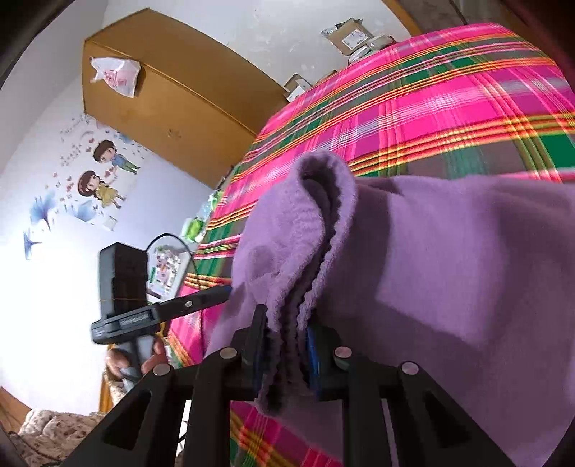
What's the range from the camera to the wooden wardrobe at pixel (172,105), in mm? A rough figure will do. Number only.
919

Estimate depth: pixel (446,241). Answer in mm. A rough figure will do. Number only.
106

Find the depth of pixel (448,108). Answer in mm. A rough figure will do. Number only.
140

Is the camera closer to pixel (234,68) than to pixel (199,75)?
nope

